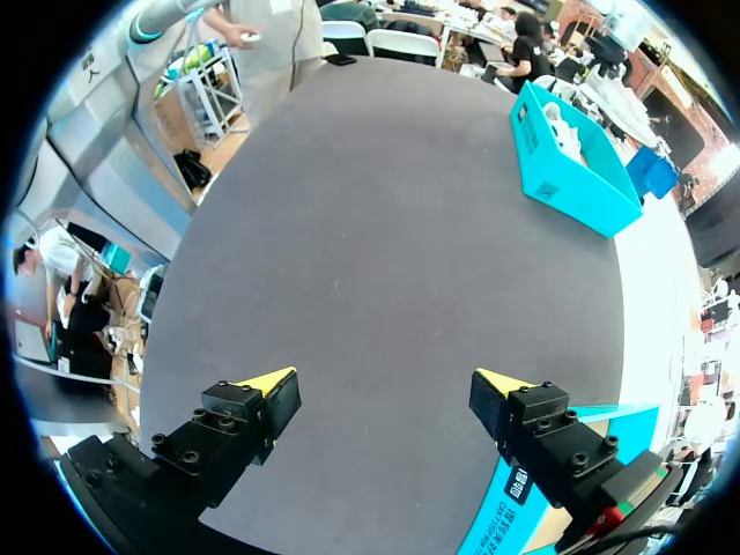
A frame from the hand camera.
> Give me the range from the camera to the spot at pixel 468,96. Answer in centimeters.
55.1 centimeters.
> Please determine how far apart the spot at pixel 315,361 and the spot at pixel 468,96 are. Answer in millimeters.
803 millimeters.
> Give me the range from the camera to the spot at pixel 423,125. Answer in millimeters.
472 millimeters.
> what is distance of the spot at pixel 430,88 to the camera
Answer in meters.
0.546 meters.
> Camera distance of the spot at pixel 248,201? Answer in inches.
14.9 inches.
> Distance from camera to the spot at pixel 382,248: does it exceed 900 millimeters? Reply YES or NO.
NO.
